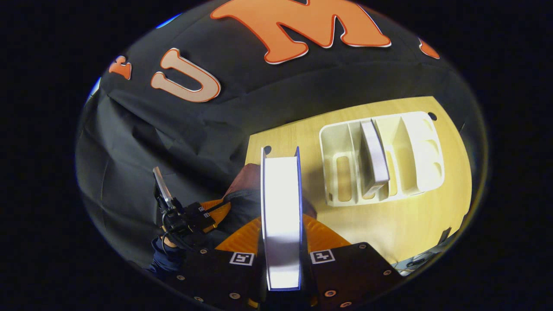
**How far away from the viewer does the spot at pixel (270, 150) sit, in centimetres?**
Around 69.2 cm.

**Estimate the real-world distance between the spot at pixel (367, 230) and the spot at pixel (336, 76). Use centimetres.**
Around 56.4 cm.

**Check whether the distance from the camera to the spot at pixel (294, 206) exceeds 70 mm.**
Yep.

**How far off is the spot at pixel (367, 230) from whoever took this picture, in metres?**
Around 0.330 m.

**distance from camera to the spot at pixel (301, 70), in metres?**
Around 0.319 m.

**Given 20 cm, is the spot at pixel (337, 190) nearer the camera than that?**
Nope.

